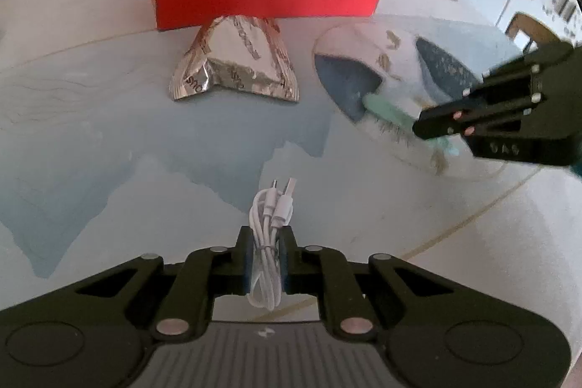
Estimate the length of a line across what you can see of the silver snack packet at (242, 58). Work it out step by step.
Actual size ≈ 9.0 cm
Edge pixels: (182, 57), (288, 59)
Size in pixels = √((288 − 182)² + (59 − 57)²) = 106 px
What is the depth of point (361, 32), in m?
0.345
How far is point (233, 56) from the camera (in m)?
0.231
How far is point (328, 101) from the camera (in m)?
0.259
